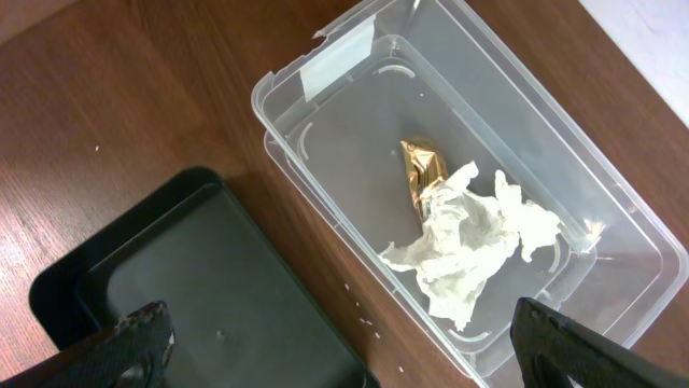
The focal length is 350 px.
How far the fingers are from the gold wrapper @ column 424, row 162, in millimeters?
256 mm
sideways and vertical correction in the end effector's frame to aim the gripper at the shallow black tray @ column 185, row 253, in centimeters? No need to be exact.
Left 15 cm, then down 13 cm
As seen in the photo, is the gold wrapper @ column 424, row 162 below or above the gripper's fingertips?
Above
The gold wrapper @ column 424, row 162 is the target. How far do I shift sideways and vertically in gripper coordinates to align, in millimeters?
Right 75 mm, then down 46 mm
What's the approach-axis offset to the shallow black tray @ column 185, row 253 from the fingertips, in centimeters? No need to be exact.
21 cm
